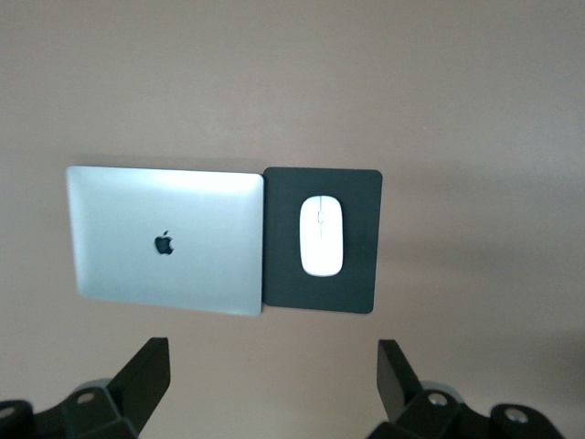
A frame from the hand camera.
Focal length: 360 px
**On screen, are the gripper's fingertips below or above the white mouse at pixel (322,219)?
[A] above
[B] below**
[B] below

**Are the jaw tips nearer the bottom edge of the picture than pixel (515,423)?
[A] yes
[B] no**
[B] no

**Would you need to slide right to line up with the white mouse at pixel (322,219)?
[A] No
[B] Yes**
[B] Yes

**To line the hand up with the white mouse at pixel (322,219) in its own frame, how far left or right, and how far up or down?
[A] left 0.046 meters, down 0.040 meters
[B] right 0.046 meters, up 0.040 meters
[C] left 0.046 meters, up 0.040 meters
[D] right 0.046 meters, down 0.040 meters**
[B] right 0.046 meters, up 0.040 meters

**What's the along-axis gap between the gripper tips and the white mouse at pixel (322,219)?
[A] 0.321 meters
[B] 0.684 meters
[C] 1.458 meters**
[A] 0.321 meters

